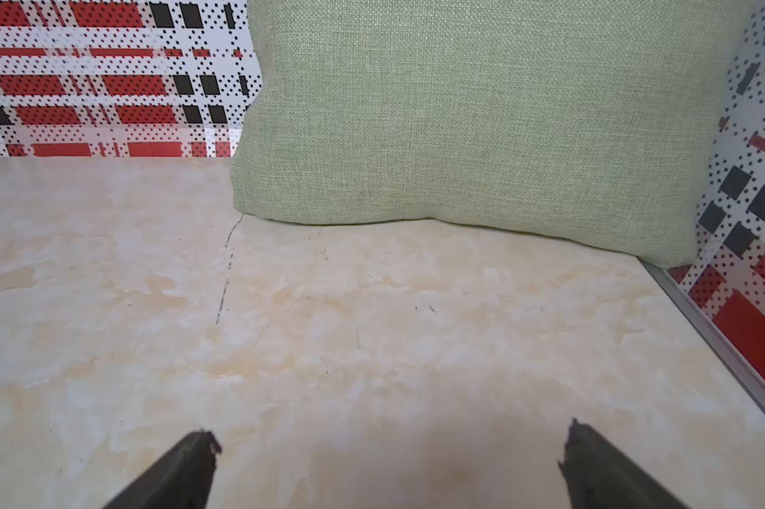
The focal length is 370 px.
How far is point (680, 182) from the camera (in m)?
0.285
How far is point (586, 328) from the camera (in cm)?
27.0
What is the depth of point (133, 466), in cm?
19.1
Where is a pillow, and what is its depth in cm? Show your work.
Position in the image: (492, 74)
Opposite edges: (262, 73), (721, 97)
Size in the image = √((721 − 262)² + (97 − 73)²) = 460 px
Real size ≈ 33.7 cm
Distance from the camera = focal length × real size ÷ size in the image = 370 × 33.7 ÷ 460 = 27.1 cm
